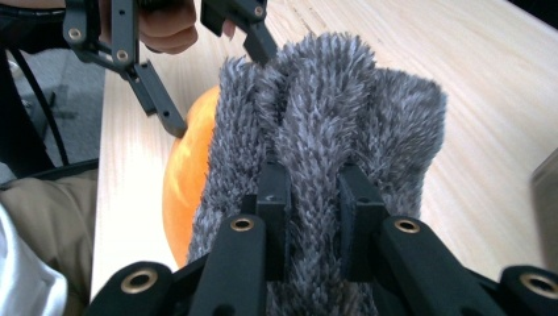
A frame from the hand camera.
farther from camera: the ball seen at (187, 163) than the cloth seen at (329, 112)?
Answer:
yes
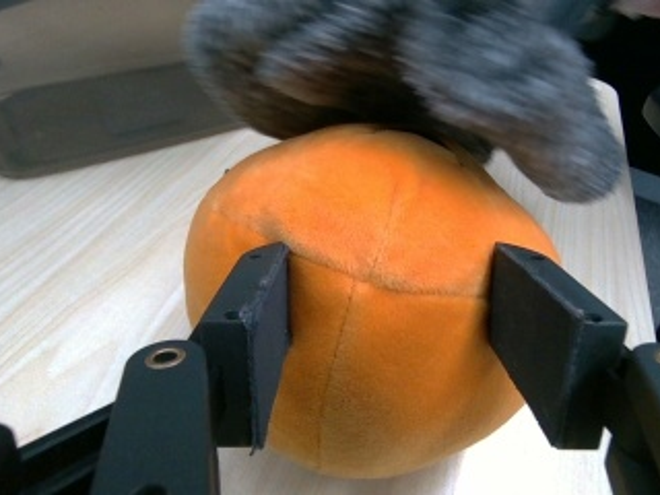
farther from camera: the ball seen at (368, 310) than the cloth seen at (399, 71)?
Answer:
no
